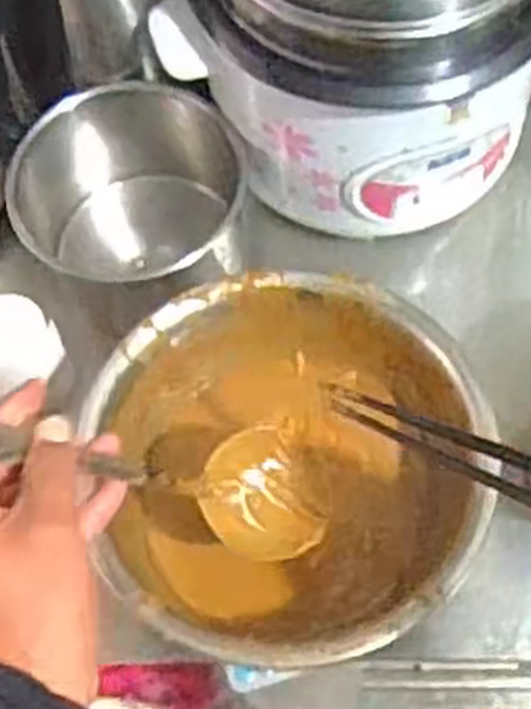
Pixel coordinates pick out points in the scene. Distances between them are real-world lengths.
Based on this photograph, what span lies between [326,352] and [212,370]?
76mm

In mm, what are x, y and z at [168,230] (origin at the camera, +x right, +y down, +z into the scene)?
(-76, -97, 813)

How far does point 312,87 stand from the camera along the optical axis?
2.037ft

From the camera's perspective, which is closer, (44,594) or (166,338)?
(44,594)

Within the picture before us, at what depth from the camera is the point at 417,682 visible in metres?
1.22

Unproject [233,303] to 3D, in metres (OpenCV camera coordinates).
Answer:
(-0.019, -0.032, 0.640)

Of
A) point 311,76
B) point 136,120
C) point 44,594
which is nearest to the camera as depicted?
point 44,594

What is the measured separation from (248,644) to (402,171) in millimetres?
313

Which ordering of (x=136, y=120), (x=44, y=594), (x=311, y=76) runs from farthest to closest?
(x=136, y=120) > (x=311, y=76) > (x=44, y=594)

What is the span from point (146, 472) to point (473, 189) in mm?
331

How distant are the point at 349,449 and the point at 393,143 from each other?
7.70 inches

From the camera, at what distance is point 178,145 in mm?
695

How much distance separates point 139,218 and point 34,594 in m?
0.43

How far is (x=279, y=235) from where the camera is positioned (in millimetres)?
817

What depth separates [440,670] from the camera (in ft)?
3.98

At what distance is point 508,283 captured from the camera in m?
0.82

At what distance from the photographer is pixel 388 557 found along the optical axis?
650 millimetres

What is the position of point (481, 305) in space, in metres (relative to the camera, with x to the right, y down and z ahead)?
(0.176, -0.040, 0.837)

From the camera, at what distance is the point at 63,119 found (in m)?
0.68

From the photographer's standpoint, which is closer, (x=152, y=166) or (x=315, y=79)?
(x=315, y=79)

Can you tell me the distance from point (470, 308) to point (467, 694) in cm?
58.1

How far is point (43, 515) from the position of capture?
0.43 metres

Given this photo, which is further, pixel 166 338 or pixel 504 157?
pixel 504 157
